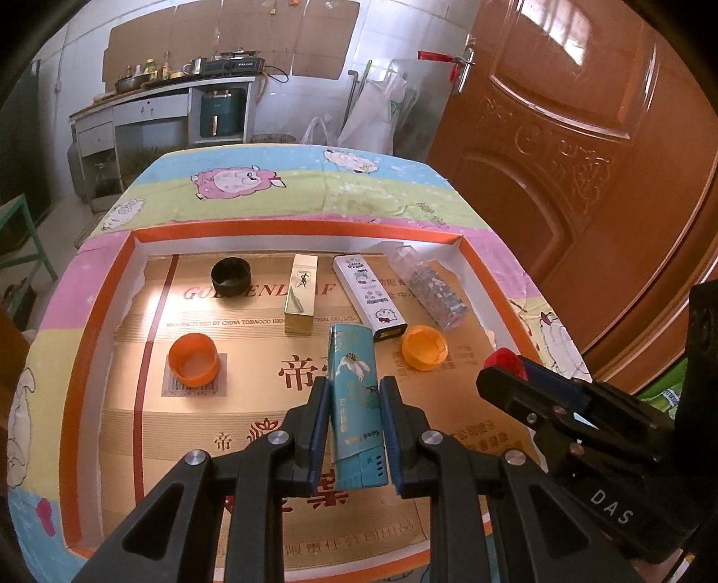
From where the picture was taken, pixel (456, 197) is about 41.7 cm away.
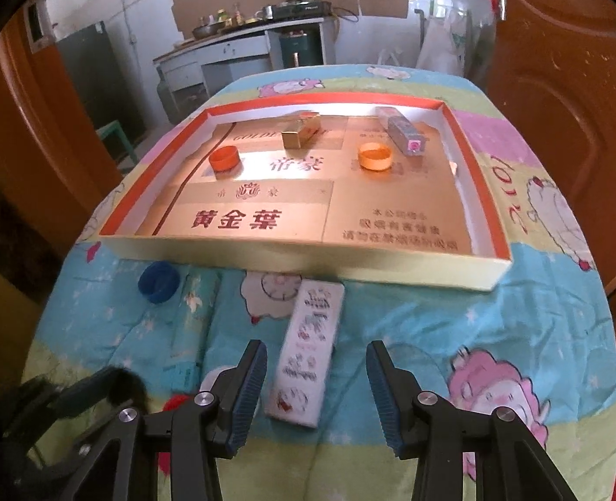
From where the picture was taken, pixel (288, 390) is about 11.2 cm away.
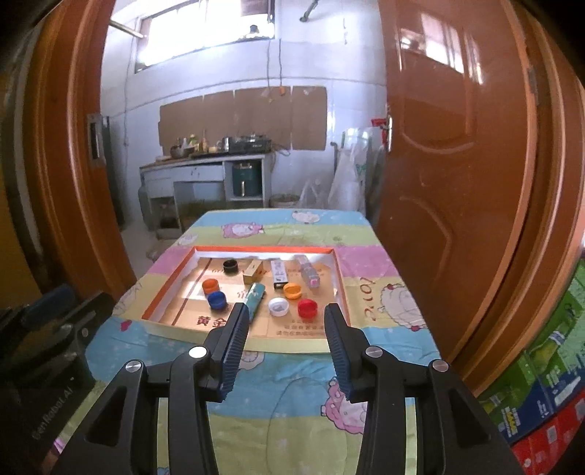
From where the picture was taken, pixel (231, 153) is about 162.6 cm away.
